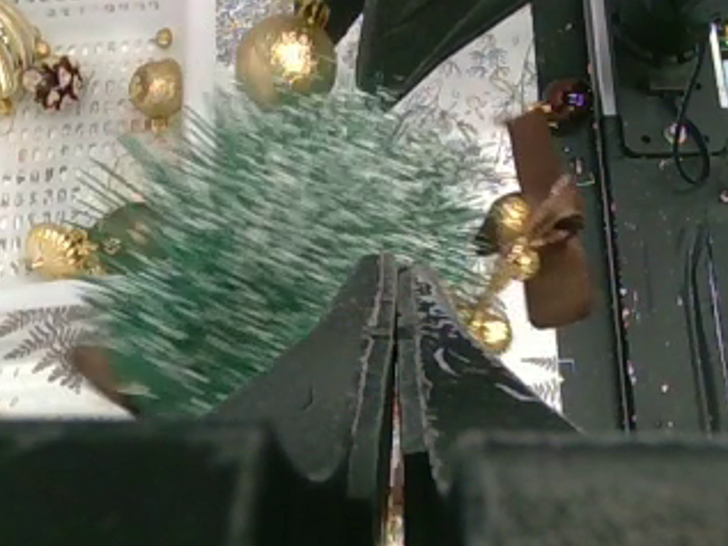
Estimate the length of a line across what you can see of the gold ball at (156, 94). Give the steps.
Actual size ≈ 4.0 cm
Edges: (156, 63), (156, 122)
Apparent size = 122 − 63 = 59 px
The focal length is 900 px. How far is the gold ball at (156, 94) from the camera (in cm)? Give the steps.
Distance = focal length × actual size / apparent size = 900 × 4.0 / 59 = 61.0 cm
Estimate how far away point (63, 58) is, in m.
0.597
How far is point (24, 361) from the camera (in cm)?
55.8
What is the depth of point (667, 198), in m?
0.597
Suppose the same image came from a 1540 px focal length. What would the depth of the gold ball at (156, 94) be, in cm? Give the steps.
Distance = focal length × actual size / apparent size = 1540 × 4.0 / 59 = 104.4 cm
